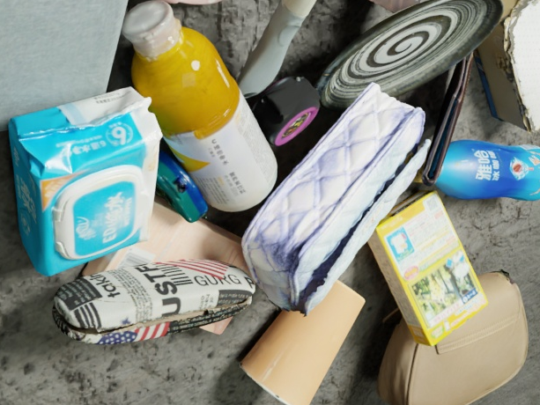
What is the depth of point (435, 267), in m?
0.831
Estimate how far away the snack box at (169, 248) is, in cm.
68.5
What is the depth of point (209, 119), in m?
0.568
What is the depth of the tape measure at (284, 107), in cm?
66.9
